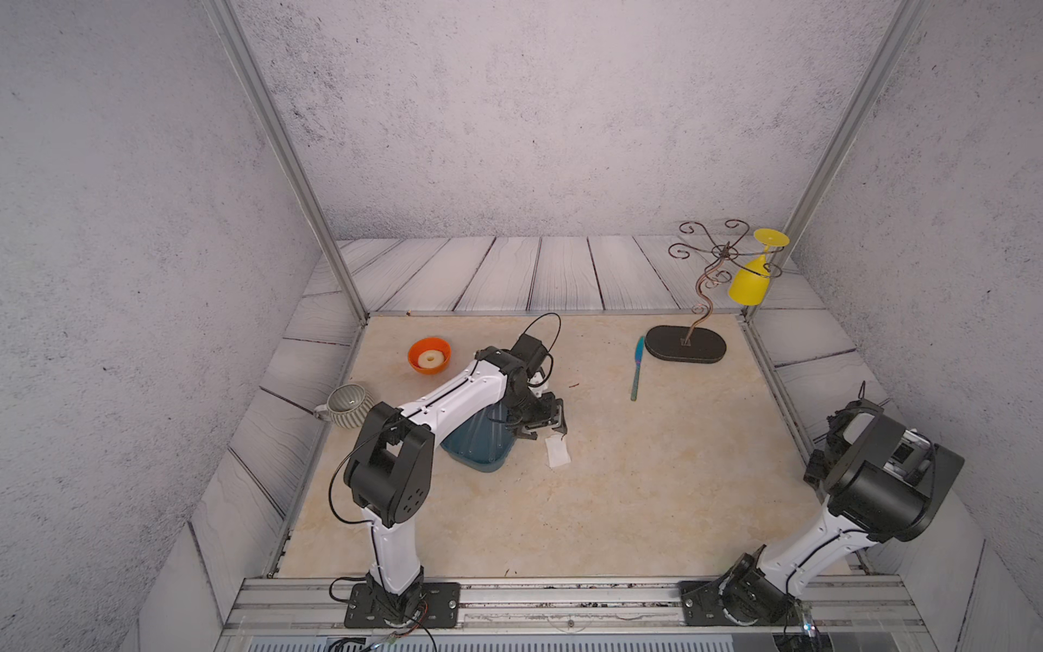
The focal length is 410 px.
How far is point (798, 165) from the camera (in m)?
0.937
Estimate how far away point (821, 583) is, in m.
0.774
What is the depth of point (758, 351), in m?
1.180
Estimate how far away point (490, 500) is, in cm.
88.2
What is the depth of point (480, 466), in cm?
90.2
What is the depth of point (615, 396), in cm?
104.8
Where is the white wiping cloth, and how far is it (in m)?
(557, 451), 0.929 m
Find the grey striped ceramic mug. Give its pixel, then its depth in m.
(340, 408), 1.008 m
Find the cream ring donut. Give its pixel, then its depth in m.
(427, 358), 1.077 m
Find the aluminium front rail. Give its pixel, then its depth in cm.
(262, 604), 75.6 cm
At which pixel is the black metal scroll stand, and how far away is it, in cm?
(691, 343), 113.3 cm
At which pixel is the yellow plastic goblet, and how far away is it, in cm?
(749, 286), 99.0 cm
